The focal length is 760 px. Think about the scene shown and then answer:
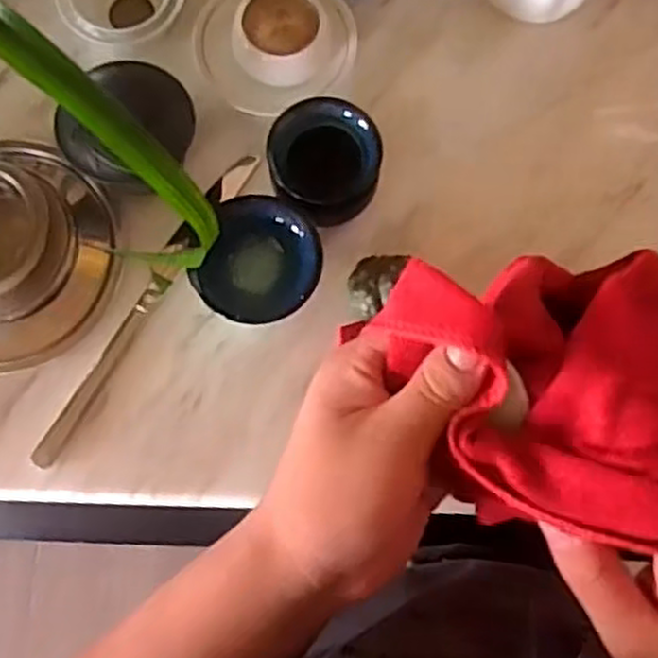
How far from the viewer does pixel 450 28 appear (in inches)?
18.06

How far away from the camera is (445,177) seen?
447mm

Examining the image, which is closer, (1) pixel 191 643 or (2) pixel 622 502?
(2) pixel 622 502

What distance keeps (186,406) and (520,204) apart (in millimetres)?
227

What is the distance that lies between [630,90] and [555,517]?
30.5 centimetres

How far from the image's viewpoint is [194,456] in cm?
42.5

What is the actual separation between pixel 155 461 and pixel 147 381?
4.4cm

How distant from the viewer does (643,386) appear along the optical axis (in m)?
0.257

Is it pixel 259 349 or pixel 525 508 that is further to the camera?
pixel 259 349

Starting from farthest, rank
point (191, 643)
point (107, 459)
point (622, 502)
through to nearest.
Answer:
point (107, 459) → point (191, 643) → point (622, 502)

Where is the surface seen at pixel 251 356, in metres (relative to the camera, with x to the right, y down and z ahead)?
(-0.044, 0.015, 0.432)

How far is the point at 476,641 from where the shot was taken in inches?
11.78

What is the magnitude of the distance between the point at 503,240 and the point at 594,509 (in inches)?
8.76

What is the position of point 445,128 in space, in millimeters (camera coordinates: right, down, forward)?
(71, -122, 448)

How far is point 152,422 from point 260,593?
17.4 centimetres

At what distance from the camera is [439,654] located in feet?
0.955

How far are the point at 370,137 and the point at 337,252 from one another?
0.232ft

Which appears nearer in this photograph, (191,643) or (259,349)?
(191,643)

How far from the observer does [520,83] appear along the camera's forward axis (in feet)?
1.480

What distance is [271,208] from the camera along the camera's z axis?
1.313ft

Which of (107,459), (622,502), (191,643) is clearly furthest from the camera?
(107,459)

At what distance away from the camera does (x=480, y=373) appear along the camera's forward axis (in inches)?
10.36

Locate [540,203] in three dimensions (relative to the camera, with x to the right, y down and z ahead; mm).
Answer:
(126, -75, 445)
